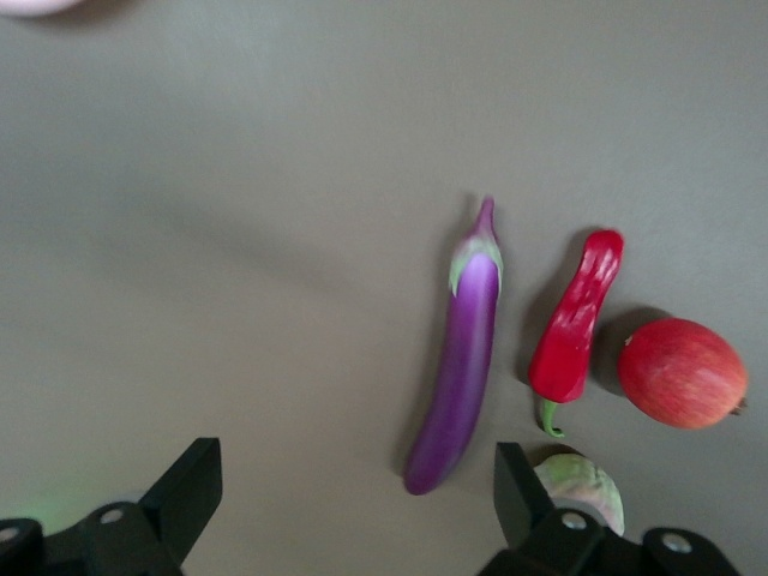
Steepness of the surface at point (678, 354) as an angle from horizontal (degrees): 42°
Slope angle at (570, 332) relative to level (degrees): 14°
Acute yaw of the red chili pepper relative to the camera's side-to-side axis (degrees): 80°
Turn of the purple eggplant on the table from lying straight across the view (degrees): 80°
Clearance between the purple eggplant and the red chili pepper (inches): 1.3 inches
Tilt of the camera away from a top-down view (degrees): 15°
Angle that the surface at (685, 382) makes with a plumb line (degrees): 67°
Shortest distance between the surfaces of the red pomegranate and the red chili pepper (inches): 0.8 inches
